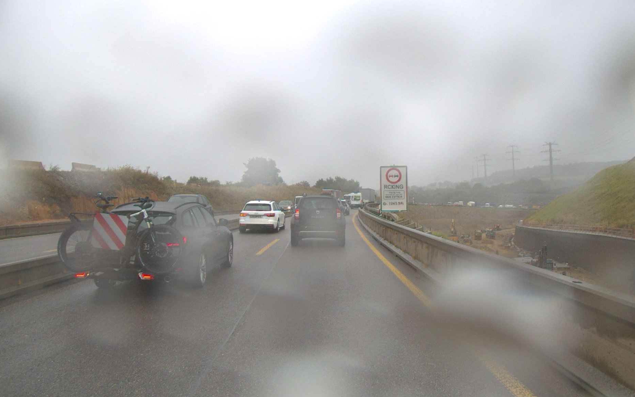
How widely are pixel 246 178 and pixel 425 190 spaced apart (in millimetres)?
8120

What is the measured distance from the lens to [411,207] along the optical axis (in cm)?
2519

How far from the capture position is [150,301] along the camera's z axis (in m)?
7.83

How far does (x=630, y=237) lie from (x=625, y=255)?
2811 mm

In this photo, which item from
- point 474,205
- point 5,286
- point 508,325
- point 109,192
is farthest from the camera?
point 109,192

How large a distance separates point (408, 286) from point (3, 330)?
64.4ft

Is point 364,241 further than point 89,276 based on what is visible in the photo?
Yes

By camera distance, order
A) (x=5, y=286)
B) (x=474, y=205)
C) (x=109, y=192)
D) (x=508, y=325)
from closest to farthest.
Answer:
(x=508, y=325) < (x=5, y=286) < (x=474, y=205) < (x=109, y=192)

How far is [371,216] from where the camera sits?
2534cm

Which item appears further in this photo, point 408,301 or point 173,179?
point 408,301

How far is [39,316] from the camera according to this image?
7.40 meters

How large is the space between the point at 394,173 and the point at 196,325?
60.3 ft

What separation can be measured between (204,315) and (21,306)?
236cm

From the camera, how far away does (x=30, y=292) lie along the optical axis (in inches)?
292

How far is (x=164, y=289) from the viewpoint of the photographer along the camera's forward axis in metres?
8.01

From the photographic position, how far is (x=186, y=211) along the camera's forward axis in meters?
8.21

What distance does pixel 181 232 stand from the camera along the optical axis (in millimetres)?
8033

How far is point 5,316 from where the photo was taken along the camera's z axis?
7299 millimetres

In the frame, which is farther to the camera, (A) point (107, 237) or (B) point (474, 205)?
(B) point (474, 205)

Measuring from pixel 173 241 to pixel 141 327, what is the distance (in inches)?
47.9

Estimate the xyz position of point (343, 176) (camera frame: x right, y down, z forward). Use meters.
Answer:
(1.22, -0.97, 25.49)

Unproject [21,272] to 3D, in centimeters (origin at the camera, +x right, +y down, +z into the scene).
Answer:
(-392, 93, 738)

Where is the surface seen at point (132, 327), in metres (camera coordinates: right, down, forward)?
(-2.56, 1.70, 7.71)
